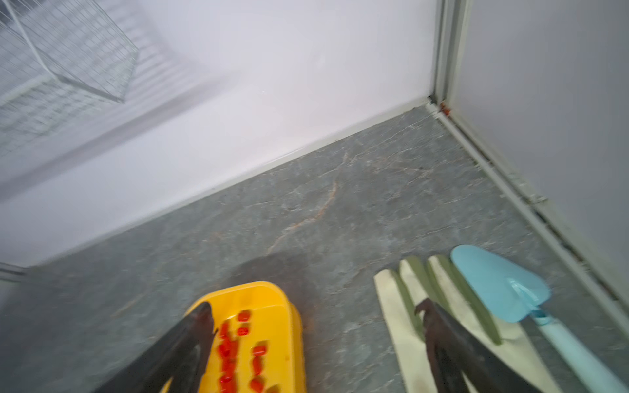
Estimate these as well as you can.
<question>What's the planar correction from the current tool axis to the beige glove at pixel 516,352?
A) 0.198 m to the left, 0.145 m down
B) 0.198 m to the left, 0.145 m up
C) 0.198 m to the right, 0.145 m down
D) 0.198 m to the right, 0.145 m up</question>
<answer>C</answer>
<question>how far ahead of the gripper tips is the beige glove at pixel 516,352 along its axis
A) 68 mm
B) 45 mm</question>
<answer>A</answer>
